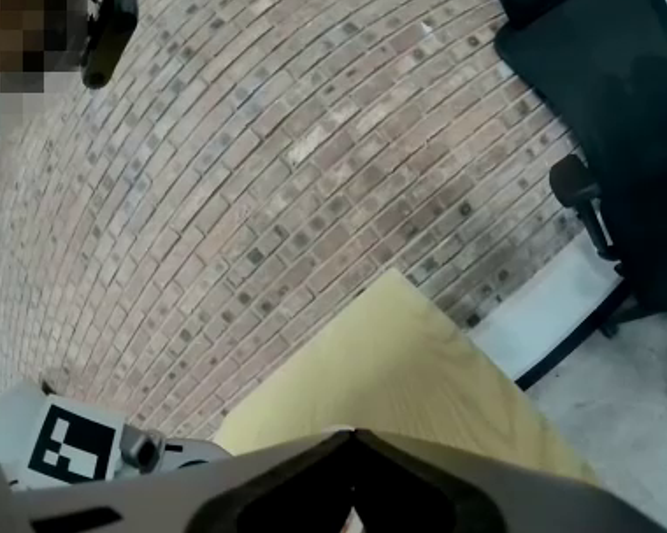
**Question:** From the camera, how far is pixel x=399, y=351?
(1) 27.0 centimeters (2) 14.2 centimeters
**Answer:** (1)

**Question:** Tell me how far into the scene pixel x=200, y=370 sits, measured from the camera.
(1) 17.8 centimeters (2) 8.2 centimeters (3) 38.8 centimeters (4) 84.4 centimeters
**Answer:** (4)

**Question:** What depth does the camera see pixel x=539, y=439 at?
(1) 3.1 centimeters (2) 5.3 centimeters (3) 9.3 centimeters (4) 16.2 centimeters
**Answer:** (3)

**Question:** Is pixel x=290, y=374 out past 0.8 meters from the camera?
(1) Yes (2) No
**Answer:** (2)

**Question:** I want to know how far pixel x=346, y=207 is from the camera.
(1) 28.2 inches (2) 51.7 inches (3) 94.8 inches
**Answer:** (1)

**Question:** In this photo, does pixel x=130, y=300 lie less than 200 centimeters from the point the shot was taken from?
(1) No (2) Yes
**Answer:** (2)

